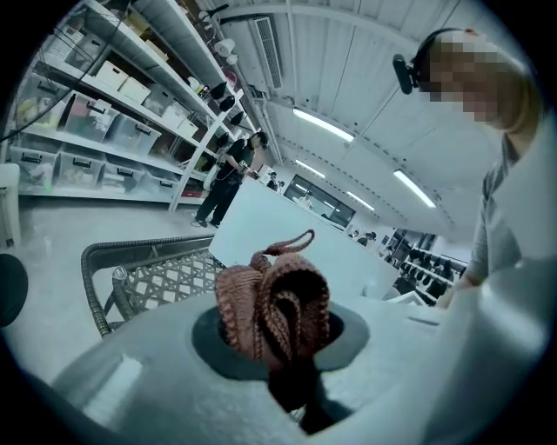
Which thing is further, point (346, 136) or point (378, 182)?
point (378, 182)

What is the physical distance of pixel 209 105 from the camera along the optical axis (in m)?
1.552

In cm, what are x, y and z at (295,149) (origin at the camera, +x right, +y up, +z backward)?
(61.3, 255.0, -438.7)

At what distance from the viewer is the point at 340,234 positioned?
283 millimetres

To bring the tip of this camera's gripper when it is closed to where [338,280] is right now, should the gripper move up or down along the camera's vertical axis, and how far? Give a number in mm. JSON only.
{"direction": "down", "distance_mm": 97}

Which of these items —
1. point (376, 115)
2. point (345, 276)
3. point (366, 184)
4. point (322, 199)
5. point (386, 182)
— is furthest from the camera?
point (322, 199)

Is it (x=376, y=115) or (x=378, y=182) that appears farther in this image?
(x=378, y=182)

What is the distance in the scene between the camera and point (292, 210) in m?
0.300

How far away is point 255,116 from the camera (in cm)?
286.5

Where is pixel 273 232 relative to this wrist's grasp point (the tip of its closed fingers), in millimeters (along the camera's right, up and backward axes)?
(-19, 22, -205)

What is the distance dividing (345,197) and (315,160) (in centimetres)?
178.8

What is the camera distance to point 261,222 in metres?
0.322

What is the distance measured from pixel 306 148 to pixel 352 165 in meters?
1.602

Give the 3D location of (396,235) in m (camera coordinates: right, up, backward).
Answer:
(4.670, -0.656, -4.155)

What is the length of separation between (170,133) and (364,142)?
3.437m

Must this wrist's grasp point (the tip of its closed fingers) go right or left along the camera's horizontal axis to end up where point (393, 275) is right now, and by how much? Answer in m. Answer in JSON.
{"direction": "right", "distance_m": 0.280}

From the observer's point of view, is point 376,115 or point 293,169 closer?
point 376,115

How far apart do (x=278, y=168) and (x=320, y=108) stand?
9.579 ft

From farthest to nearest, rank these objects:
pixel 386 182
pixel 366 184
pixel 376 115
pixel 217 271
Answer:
pixel 366 184
pixel 386 182
pixel 376 115
pixel 217 271

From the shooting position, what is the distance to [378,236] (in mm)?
4564

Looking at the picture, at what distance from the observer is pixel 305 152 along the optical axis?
14.526 feet

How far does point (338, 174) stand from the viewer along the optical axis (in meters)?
4.382

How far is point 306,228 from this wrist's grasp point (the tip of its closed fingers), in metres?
0.197

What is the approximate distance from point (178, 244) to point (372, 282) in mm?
536

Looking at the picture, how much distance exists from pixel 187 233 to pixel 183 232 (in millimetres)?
61

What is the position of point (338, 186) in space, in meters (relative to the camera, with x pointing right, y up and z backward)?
(2.204, 1.209, -4.464)

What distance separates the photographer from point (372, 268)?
0.269 m
